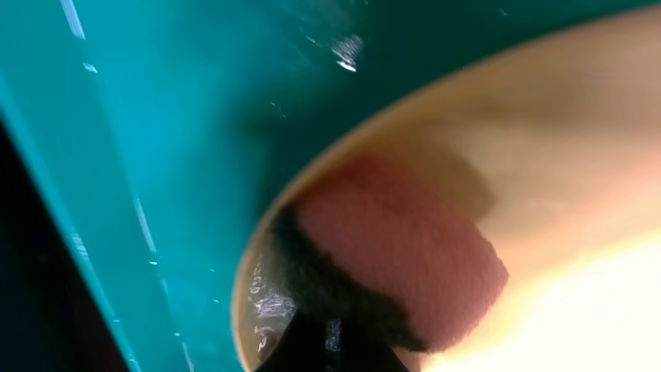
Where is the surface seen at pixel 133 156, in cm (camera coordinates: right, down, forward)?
(-5.2, -0.8, 8.8)

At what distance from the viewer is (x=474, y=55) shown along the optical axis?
0.203 ft

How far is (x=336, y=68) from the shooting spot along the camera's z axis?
0.067 m

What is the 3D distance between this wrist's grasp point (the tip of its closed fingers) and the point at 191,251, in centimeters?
4.5

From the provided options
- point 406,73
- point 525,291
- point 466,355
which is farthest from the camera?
point 466,355

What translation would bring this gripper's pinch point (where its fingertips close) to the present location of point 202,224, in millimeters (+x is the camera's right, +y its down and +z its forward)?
(-36, -23, 0)

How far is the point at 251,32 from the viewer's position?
66 millimetres

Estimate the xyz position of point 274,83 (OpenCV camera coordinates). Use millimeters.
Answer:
(-12, -22, 71)

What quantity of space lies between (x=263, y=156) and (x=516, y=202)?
0.195ft

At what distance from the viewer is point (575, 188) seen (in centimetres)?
7.2

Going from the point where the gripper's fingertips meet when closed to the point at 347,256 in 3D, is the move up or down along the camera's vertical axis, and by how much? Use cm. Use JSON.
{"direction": "up", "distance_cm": 1.8}

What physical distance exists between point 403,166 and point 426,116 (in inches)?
0.51

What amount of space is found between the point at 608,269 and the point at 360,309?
0.205 feet

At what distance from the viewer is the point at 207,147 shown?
0.082 m

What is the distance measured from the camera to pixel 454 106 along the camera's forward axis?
6.7cm

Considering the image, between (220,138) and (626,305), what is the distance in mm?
113

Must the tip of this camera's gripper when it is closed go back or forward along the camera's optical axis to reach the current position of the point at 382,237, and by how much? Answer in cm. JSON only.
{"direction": "back", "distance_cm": 2.1}

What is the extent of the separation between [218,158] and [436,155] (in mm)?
52

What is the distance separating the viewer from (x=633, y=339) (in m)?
0.095

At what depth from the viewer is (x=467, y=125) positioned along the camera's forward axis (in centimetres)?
6.9

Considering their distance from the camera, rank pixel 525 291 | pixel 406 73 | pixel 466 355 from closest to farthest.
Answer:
pixel 406 73, pixel 525 291, pixel 466 355

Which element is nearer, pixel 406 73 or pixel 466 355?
pixel 406 73

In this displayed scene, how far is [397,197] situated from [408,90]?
0.024m

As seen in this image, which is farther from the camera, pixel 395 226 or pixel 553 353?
pixel 553 353

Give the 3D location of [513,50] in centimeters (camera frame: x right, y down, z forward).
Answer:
(3.3, -2.5, 6.1)

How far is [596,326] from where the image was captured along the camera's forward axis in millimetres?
92
